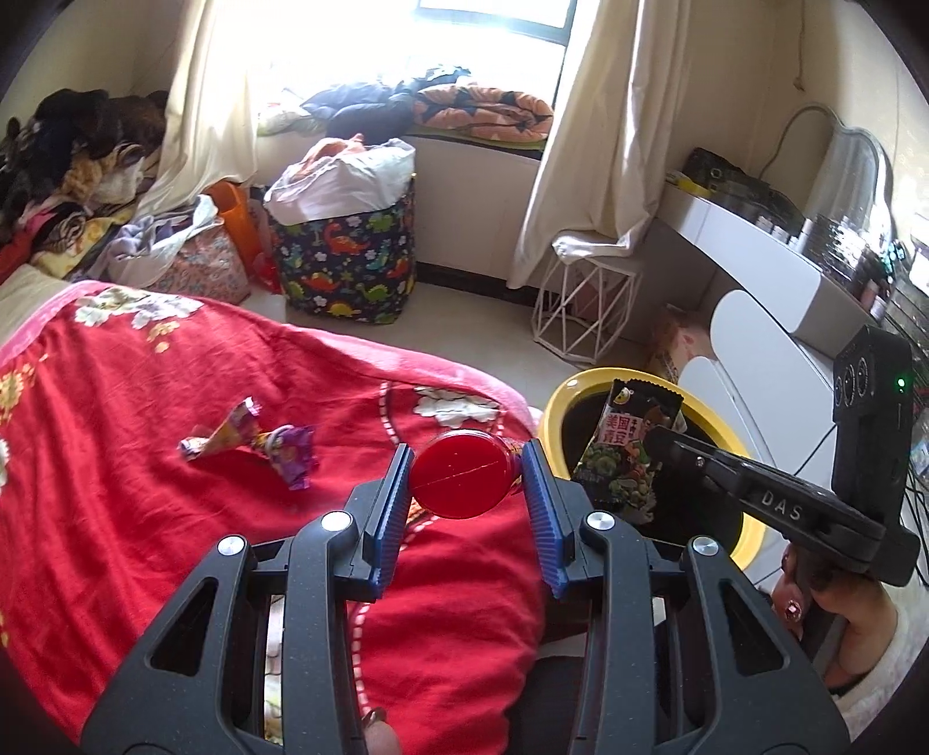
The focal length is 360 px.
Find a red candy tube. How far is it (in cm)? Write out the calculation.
Position in the image: (465, 470)
Opposite edges: (465, 429), (465, 518)
Span in pixels = 518 - 429 = 89 px
True span ≈ 2.8 cm
Depth = focal length · true span / span in pixels = 360 · 2.8 / 89 = 11.3 cm
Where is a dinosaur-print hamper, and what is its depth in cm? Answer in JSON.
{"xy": [353, 266], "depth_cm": 106.5}
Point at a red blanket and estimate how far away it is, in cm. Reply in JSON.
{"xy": [436, 625], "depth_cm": 17.3}
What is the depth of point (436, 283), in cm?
153.5
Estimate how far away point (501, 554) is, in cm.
22.6
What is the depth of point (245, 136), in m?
1.077
